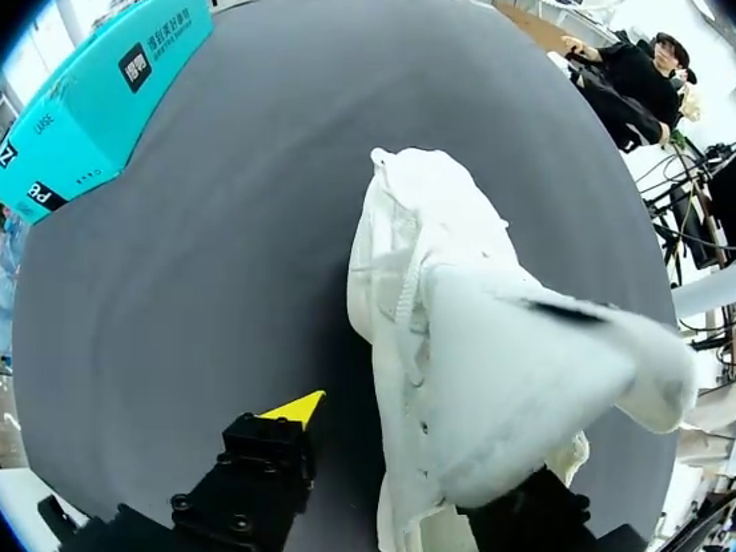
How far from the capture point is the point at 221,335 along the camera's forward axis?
0.171m

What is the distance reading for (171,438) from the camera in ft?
0.473

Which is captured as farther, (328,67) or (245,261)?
(328,67)

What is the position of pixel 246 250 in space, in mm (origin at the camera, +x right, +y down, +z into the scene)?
(-88, -19, 190)

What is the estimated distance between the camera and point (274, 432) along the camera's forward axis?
0.081 metres

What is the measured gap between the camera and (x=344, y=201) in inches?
8.09

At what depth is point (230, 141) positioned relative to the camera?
222mm

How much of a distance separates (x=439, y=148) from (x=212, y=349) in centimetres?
24.5

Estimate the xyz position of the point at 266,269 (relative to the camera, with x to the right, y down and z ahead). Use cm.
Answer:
(-7.0, -0.5, 18.7)

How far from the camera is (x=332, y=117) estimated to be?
9.21 inches

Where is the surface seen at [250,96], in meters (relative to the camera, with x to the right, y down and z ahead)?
(-0.131, -0.198, 0.244)

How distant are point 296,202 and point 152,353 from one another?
0.535 feet

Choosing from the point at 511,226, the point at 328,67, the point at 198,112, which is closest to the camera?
the point at 511,226

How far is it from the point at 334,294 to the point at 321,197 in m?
0.076

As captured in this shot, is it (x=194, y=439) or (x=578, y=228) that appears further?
(x=578, y=228)

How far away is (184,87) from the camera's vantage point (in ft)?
0.843

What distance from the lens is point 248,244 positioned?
0.629 feet

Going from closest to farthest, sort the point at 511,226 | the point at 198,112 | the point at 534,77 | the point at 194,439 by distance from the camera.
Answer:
the point at 194,439 → the point at 511,226 → the point at 198,112 → the point at 534,77

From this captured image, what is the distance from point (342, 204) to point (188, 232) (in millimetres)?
128

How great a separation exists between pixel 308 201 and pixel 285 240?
3.5 cm

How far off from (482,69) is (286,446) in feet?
1.448

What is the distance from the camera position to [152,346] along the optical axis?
164mm

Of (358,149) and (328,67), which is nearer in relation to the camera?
(358,149)
